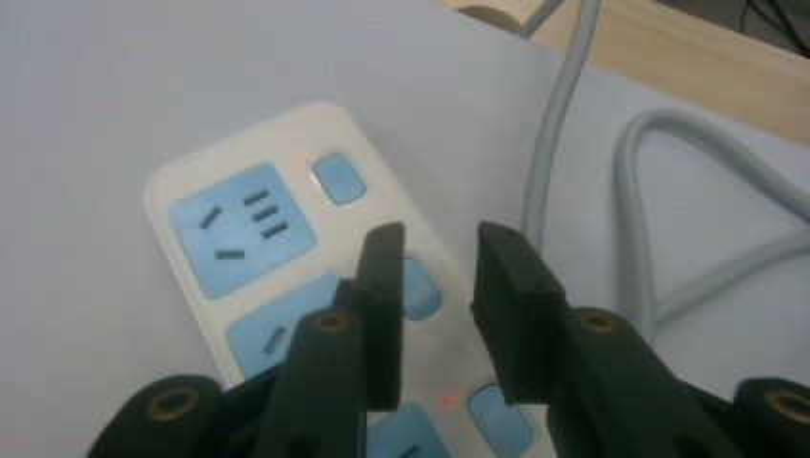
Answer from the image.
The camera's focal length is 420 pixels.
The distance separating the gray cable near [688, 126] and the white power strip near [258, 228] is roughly 0.186 metres.
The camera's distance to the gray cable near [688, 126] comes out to 0.183 metres.
